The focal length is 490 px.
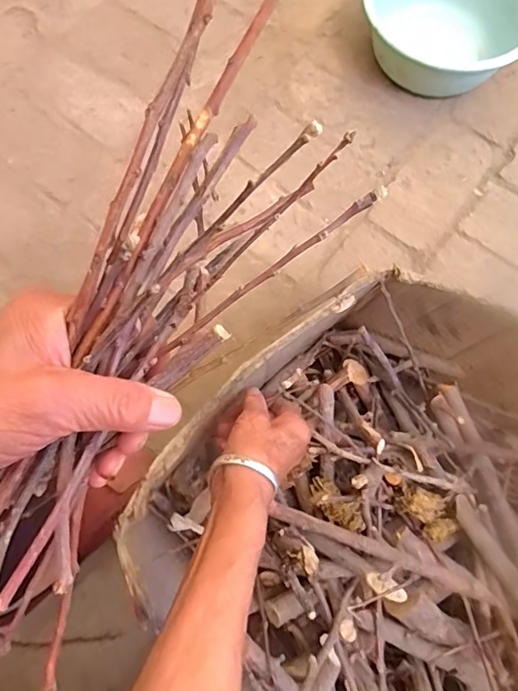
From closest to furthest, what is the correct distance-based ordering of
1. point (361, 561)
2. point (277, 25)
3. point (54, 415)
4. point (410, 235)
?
point (54, 415), point (361, 561), point (410, 235), point (277, 25)

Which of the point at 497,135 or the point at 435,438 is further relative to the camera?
the point at 497,135

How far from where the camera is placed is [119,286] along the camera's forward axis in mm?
221

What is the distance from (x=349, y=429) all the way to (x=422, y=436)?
7.6cm

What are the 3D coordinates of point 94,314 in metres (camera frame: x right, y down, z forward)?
(-0.072, -0.014, 0.216)

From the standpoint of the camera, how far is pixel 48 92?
76.8cm

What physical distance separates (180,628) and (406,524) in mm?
294

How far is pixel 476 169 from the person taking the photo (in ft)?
2.445

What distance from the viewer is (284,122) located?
770 mm

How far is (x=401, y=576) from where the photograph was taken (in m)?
0.444

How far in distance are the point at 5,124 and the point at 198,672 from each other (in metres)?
0.815

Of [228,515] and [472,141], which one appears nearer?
[228,515]

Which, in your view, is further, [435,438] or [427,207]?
[427,207]

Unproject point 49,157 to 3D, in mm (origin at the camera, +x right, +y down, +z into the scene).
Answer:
(-339, -304, 773)

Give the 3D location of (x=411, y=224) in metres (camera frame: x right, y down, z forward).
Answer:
(0.230, -0.183, 0.726)

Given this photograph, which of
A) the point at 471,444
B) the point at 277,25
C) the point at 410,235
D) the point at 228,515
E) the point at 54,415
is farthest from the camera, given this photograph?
the point at 277,25

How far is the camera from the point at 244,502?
359 millimetres

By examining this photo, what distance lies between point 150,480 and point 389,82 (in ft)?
2.357

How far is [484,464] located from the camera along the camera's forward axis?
0.540 m

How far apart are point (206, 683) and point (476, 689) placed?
341 millimetres

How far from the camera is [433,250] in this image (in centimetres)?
72.4

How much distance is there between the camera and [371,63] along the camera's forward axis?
0.779 meters

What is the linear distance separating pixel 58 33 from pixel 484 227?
79.4 centimetres
